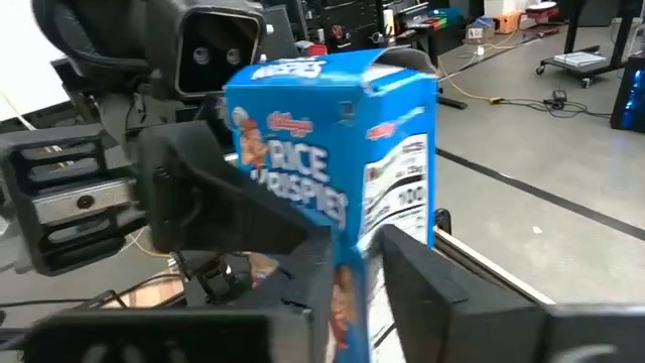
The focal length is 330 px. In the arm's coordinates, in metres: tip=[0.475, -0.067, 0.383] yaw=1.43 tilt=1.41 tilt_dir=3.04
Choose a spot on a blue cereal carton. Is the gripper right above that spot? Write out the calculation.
Blue cereal carton: at (333, 112)
Where the gripper would land: (360, 238)
Error right in the picture ≈ -0.001 m
Error up in the picture ≈ 0.007 m
Picture right, in the arm's axes = (cos(yaw), sin(yaw)) = (cos(1.43), sin(1.43)) = (0.140, 0.990)
Picture up, in the arm's axes = (-sin(yaw), cos(yaw)) = (-0.990, 0.140)
Move = error right × picture right + error up × picture up = -0.001 × (0.140, 0.990) + 0.007 × (-0.990, 0.140) = (-0.007, 0.000) m
New position = tip + move = (0.475, -0.067) + (-0.007, 0.000) = (0.468, -0.067) m
Distance to move = √((-0.007)² + 0.000²) = 0.007 m
Lined up (within 0.02 m)? 0.007 < 0.02, so yes
